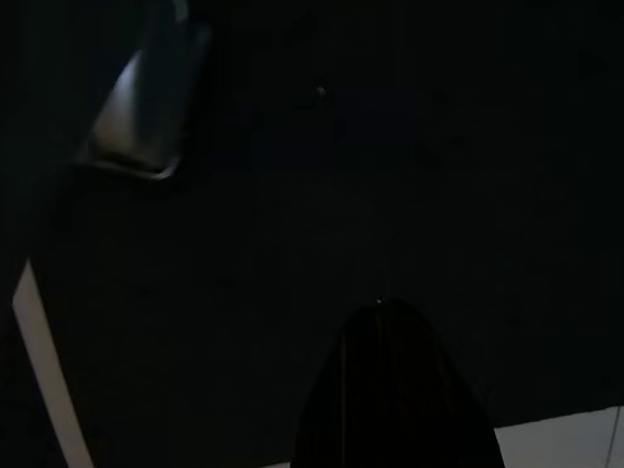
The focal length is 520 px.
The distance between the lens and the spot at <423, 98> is 54 centimetres.
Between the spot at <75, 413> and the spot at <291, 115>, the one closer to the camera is the spot at <291, 115>.
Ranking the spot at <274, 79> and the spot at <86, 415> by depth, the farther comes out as the spot at <86, 415>.
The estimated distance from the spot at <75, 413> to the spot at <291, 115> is 43 centimetres.
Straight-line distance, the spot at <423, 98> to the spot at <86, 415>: 53 centimetres.
